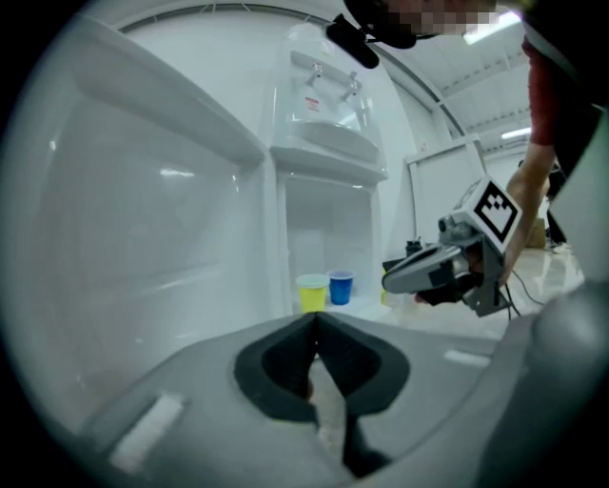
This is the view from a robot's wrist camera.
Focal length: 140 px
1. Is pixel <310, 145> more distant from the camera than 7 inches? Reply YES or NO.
YES.
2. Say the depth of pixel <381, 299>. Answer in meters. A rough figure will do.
0.36 meters, roughly.
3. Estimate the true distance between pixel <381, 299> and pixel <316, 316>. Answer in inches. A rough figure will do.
Somewhere around 14 inches.
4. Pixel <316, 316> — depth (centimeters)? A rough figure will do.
Somewhere near 10 centimeters.
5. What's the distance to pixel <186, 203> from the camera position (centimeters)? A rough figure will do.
The depth is 11 centimeters.
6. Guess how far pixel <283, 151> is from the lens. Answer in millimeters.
The depth is 217 millimeters.
